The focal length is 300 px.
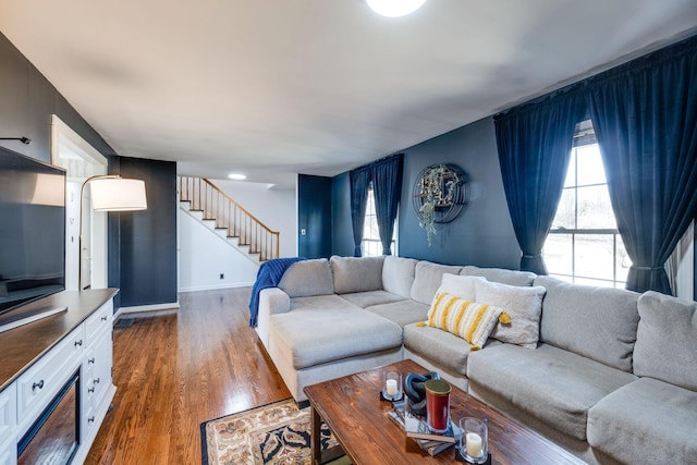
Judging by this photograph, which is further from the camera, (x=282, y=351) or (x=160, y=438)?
(x=282, y=351)

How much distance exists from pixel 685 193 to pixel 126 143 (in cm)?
515

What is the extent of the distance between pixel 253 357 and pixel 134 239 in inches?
113

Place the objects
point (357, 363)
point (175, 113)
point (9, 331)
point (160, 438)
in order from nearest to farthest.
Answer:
point (9, 331) < point (160, 438) < point (357, 363) < point (175, 113)

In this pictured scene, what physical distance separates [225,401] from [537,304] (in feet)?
7.68

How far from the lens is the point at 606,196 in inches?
87.7

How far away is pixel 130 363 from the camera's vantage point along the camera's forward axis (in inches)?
111

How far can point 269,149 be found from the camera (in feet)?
13.2

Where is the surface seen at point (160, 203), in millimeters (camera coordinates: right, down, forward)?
(-2842, -445, 4539)

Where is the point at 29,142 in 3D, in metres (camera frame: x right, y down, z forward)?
(-2.07, -0.59, 1.95)

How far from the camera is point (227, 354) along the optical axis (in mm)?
3021

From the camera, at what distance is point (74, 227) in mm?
4371

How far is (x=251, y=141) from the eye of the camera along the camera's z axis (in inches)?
142

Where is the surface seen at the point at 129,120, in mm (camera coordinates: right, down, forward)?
(-2160, -1104, 2953)

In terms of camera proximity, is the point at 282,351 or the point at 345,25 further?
the point at 282,351

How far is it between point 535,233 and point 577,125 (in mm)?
877

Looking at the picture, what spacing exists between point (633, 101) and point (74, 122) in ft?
14.3

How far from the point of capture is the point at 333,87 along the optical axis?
2.31 metres

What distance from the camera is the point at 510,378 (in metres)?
1.68

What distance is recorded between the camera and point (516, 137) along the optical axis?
2637 mm

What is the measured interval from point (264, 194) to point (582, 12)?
6.94 m

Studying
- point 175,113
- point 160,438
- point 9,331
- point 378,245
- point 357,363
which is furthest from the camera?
point 378,245

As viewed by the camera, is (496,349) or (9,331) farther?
(496,349)
